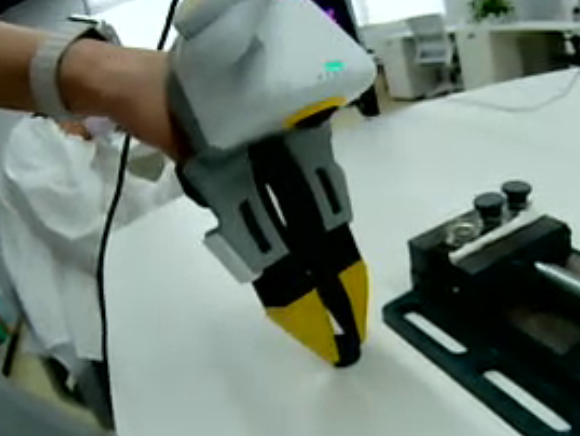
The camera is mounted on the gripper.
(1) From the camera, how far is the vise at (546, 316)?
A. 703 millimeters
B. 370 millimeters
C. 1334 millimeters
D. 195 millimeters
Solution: D
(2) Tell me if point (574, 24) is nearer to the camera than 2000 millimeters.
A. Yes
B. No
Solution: B
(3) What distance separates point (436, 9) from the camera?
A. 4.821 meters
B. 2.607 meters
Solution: A
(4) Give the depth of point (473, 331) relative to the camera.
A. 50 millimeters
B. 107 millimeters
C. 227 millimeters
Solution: C
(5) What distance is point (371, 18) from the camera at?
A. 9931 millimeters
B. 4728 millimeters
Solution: B
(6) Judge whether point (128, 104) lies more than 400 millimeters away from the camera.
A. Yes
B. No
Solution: B
